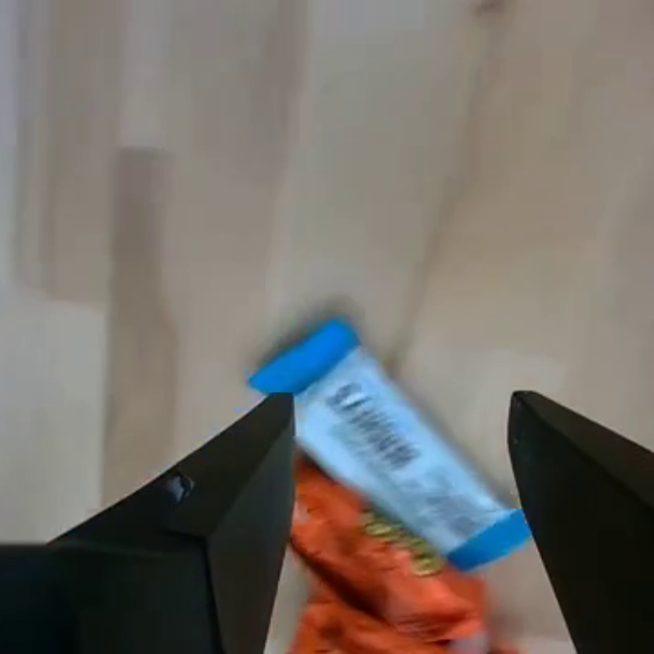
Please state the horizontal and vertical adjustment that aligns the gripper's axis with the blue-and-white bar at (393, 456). Left 0.001 m / down 0.041 m.
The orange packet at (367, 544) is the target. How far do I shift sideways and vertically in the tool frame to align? Left 0.009 m / down 0.066 m.
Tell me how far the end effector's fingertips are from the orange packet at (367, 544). 0.080 m.
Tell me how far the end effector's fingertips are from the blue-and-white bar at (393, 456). 0.065 m.
